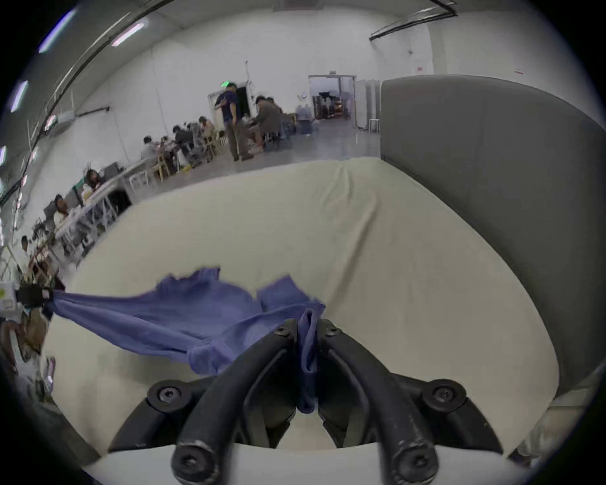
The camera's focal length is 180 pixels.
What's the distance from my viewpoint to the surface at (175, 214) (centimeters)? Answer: 76.7 centimeters.
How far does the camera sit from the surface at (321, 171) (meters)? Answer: 0.921 meters.
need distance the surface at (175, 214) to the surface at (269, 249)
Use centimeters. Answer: ~62.3 centimeters
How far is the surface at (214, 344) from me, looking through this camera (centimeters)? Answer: 19.0 centimeters or so.
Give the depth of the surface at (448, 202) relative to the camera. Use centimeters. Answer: Roughly 56.2 centimeters from the viewpoint.
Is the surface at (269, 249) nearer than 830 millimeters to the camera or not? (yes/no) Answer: yes
